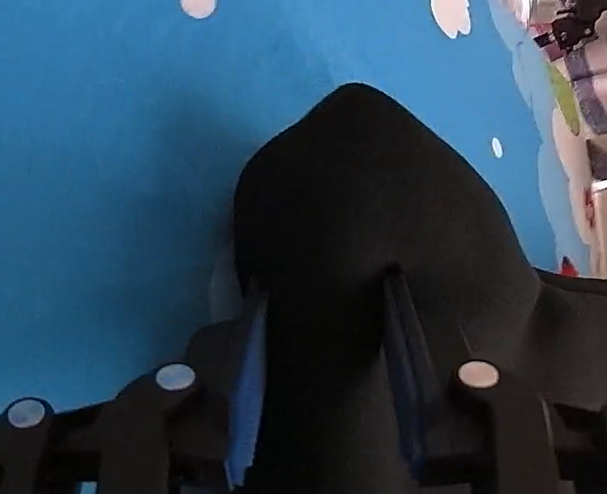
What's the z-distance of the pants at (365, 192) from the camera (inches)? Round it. The pants at (365, 192) has a depth from the camera of 4 inches.
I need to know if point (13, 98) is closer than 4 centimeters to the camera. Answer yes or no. No.
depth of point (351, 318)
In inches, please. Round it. Seen from the camera, point (351, 318) lies at a depth of 4 inches.
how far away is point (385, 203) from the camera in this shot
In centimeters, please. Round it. The depth of point (385, 203) is 11 centimeters.
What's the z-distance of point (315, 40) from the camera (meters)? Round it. From the lens, point (315, 40) is about 0.18 meters away.
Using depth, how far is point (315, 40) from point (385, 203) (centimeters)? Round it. A string stretched from point (315, 40) to point (385, 203) would measure 10 centimeters.
